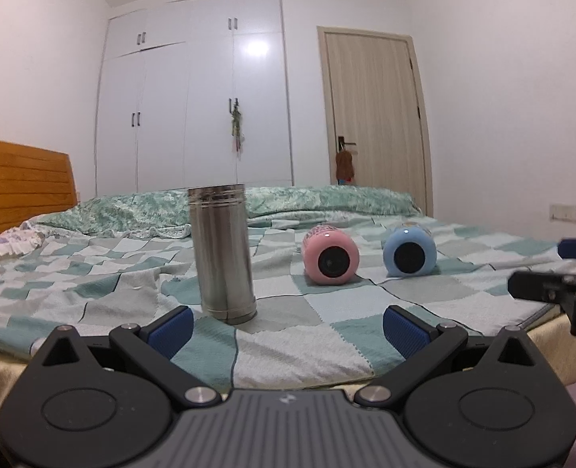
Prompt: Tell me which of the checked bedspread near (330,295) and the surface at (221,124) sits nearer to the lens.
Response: checked bedspread near (330,295)

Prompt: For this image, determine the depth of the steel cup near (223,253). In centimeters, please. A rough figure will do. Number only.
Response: 30

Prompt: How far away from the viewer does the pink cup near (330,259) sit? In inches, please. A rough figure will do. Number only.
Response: 16

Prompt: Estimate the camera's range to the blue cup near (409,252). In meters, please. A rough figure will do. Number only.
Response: 0.40

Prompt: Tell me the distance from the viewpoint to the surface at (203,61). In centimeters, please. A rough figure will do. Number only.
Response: 218

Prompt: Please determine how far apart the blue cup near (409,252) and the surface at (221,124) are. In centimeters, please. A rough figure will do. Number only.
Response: 218

